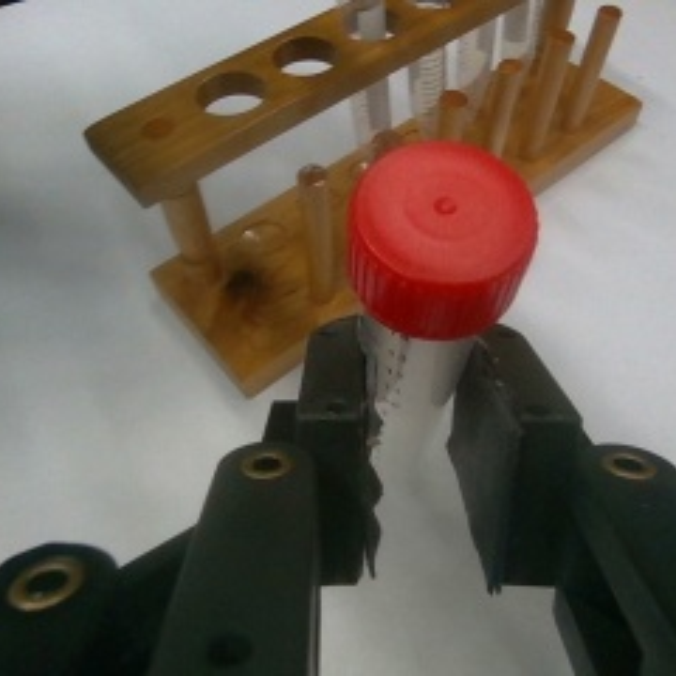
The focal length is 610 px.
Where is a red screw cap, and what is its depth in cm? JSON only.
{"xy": [440, 209], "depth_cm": 5.5}
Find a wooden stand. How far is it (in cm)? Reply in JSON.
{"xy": [240, 280], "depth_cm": 24.1}
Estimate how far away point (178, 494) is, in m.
0.21
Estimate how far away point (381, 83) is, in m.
0.23
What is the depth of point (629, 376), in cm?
23.0
